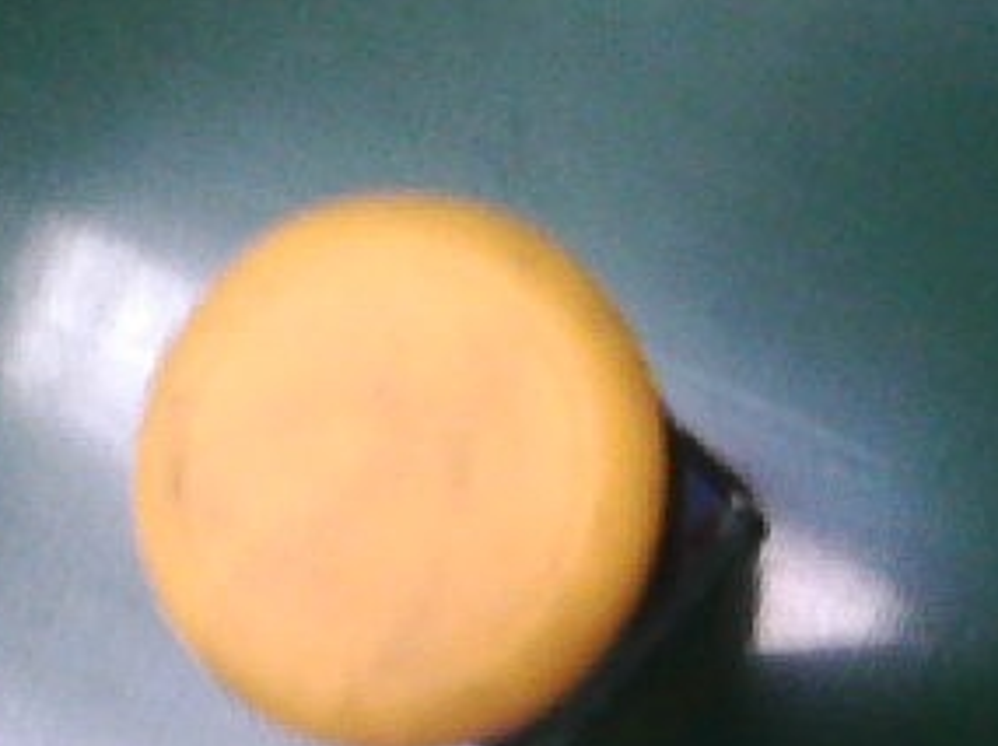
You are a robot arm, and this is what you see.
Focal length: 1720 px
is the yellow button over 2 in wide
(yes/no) no
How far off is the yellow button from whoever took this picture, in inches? 4.1 in
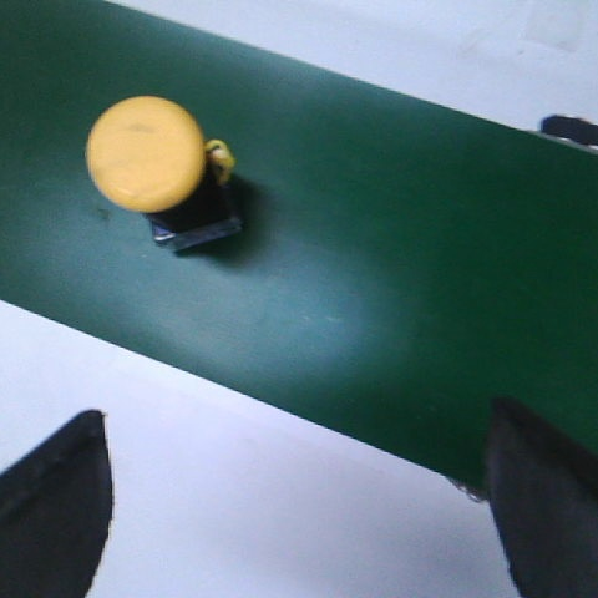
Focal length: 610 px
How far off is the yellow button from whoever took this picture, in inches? 7.3 in
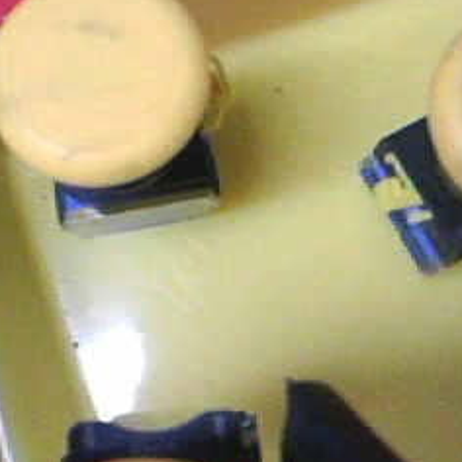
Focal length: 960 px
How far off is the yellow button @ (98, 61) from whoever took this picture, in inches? 6.3 in
